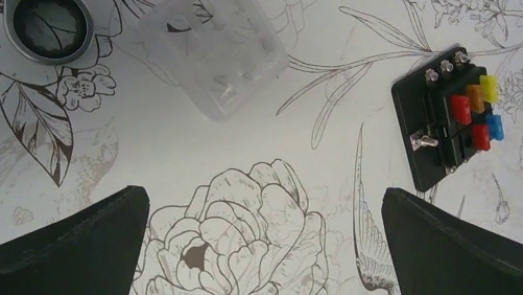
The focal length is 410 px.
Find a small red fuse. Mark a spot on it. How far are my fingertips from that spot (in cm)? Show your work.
Where the fingertips would meet: pixel (250, 195), depth ≈ 15.0 cm
Small red fuse: pixel (460, 108), depth ≈ 26.5 cm
Forward = object depth − fingertip depth = 26.5 − 15.0 = 11.5 cm
Right of the fingertips ≈ 13.2 cm
Down from the fingertips ≈ -4.2 cm
Distance = √(forward² + right² + down²) = √(11.5² + 13.2² + (-4.2)²) = 18.0 cm
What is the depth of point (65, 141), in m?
0.182
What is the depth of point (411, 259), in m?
0.120
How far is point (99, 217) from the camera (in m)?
0.111
